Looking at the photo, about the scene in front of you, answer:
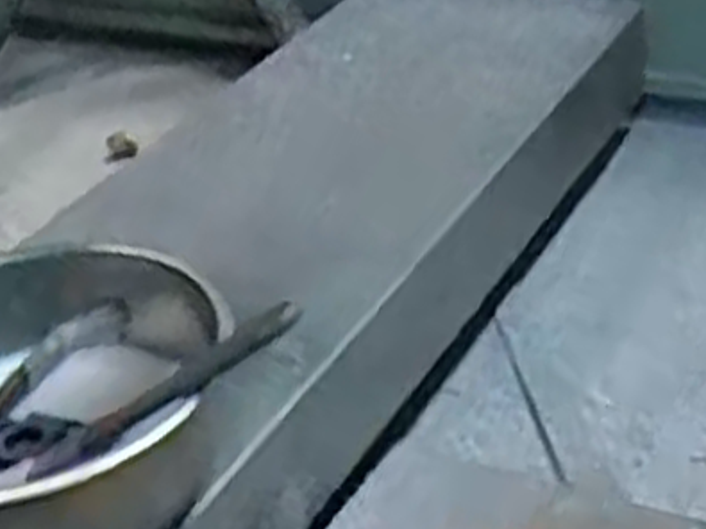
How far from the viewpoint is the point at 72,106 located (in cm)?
129.7

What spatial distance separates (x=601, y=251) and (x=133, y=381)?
402mm

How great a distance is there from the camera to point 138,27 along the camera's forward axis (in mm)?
1326

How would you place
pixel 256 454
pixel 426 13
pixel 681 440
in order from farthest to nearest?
pixel 426 13
pixel 681 440
pixel 256 454

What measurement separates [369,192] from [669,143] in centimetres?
28.0

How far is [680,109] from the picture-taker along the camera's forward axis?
3.531 feet

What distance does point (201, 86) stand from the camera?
1282mm

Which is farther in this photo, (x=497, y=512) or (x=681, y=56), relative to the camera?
(x=681, y=56)

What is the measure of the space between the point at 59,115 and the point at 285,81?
39.8cm

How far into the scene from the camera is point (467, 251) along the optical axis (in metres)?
1.122

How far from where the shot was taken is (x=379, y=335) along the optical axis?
44.77 inches

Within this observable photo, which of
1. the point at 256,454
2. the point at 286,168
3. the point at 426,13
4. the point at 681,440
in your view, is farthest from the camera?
the point at 426,13

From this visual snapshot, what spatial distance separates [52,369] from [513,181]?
1.720 ft

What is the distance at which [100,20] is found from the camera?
1337 mm

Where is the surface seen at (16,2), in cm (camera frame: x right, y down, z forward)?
(-33.4, -26.1, 134.2)

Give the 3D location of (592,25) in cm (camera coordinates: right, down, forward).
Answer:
(18.4, -18.4, 101.5)

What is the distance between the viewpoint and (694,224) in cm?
95.6

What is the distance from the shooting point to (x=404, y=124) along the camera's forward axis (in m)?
0.944

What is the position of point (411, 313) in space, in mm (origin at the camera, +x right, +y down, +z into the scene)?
(51, 42, 1140)

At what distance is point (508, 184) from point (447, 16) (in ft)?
0.494

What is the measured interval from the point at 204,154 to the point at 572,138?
0.322m

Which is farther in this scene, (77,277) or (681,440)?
(681,440)

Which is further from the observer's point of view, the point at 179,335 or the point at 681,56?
the point at 681,56
